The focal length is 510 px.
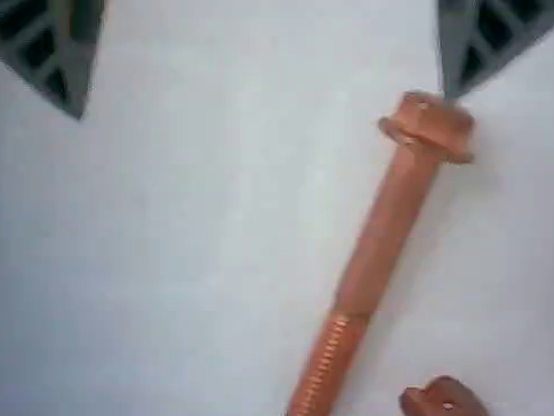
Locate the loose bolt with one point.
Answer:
(382, 260)

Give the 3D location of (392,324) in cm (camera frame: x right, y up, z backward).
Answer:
(5.0, -5.0, -22.7)

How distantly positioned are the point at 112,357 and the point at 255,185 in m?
0.094

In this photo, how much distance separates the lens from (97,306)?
21.7cm

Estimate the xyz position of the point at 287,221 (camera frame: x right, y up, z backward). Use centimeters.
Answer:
(0.5, -0.6, -22.8)

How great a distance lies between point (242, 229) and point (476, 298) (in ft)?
0.353

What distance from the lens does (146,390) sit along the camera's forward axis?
21.5 centimetres

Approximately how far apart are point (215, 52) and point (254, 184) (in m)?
0.063

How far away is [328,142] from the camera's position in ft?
0.766

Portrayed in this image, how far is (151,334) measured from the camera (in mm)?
218

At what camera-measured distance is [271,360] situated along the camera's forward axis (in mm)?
221

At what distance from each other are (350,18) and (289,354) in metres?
0.154

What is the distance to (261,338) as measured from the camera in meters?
0.222

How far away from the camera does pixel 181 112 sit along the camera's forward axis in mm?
229

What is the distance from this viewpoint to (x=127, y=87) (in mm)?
228
